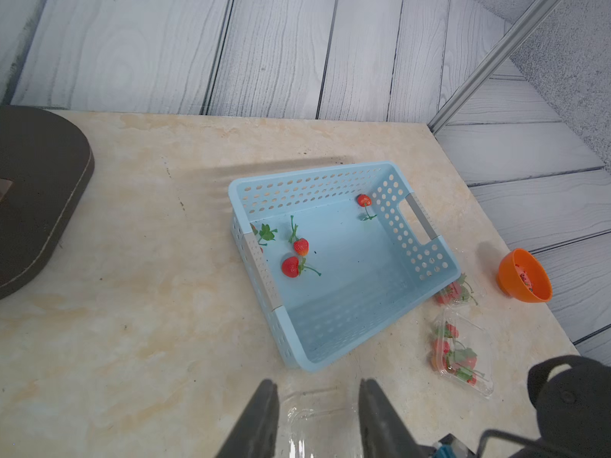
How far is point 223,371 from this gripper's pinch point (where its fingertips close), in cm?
21.5

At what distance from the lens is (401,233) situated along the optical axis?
17.09 inches

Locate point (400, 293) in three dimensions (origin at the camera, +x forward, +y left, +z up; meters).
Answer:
(0.411, -0.154, -0.098)

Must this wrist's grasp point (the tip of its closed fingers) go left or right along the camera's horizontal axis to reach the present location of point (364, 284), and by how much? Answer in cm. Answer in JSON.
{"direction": "right", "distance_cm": 8.9}

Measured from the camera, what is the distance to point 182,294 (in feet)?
0.940

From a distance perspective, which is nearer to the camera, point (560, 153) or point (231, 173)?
point (231, 173)

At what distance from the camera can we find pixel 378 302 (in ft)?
1.269

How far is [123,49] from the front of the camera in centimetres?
32.4

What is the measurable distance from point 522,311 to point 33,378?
2.487 feet

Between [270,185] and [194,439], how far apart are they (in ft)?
0.833

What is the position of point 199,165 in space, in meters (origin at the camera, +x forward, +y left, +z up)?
(0.373, 0.151, 0.086)

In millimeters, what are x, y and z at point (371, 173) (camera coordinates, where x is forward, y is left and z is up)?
(416, -108, 84)

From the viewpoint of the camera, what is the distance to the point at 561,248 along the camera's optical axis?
23.74 inches

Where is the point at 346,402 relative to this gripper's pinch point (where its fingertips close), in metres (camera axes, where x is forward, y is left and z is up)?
(0.211, -0.049, -0.143)

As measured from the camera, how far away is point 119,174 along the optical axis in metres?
0.318

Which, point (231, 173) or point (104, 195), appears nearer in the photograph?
point (104, 195)

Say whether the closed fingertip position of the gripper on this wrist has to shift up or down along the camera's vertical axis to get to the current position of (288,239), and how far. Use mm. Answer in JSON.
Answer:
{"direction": "up", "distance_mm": 38}

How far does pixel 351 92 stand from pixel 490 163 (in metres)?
0.434

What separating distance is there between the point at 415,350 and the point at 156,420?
338 millimetres

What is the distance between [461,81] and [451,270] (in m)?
0.554

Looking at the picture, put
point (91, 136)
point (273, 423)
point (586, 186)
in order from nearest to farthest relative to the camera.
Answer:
point (273, 423) → point (91, 136) → point (586, 186)

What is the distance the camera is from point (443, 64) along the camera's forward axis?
612mm

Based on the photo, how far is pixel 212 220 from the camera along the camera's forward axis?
341 mm

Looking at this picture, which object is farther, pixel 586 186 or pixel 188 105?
pixel 586 186

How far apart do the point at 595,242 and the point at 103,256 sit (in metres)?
0.903

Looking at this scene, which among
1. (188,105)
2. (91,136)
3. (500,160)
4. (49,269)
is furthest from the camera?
(500,160)

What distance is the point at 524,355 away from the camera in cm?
47.4
